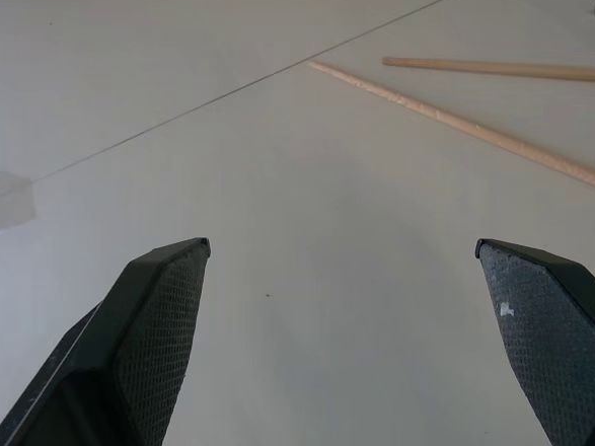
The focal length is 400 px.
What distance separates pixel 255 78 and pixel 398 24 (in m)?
0.12

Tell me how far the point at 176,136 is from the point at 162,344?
23.8cm

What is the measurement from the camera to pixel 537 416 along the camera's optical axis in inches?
2.98

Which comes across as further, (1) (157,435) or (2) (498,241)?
(2) (498,241)

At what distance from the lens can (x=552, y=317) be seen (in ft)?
0.23

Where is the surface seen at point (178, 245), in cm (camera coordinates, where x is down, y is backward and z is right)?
(0.5, -9.5, -2.8)

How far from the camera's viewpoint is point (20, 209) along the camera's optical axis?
0.28m

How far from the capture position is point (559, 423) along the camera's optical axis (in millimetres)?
69

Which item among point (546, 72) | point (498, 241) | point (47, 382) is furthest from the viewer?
point (546, 72)

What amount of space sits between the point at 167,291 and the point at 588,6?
1.117 ft

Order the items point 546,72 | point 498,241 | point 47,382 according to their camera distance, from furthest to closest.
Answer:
point 546,72 → point 498,241 → point 47,382

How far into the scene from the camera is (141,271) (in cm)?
7.5

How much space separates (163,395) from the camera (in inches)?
2.88

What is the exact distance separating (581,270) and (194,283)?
0.08 meters

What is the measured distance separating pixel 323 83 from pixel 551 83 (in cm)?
14.7

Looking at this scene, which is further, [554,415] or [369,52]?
[369,52]

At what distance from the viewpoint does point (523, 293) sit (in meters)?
0.08

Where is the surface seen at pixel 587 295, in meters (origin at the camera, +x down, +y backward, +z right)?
(0.012, -0.067, 0.050)

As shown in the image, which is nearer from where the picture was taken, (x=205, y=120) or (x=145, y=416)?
(x=145, y=416)

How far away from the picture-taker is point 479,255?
10.8 centimetres

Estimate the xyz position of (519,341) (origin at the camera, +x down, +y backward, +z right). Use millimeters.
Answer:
(25, -83, 47)

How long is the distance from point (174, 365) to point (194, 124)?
23.8 cm

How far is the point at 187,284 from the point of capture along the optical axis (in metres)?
0.09
